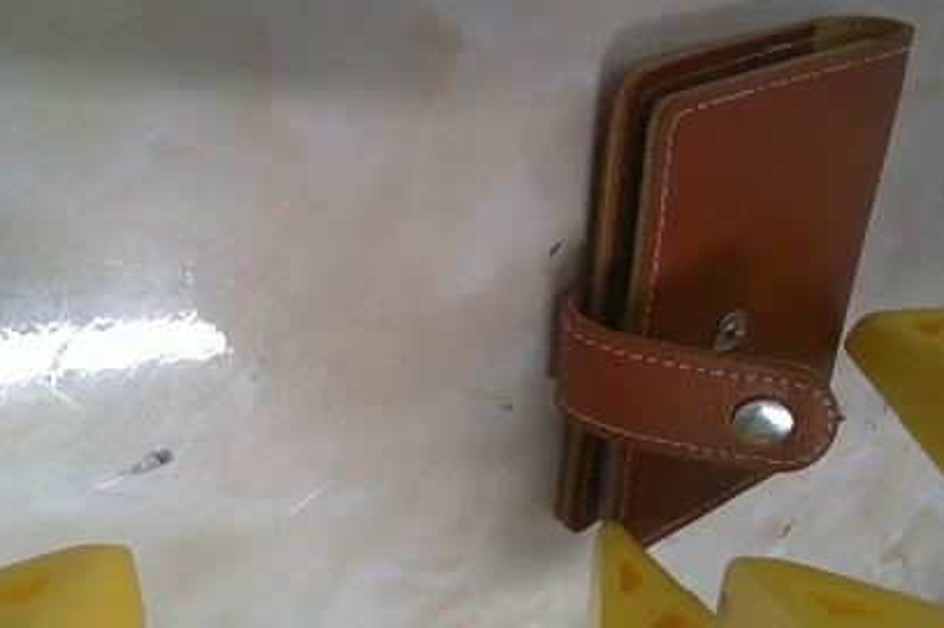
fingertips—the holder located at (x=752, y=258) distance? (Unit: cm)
10.8 cm
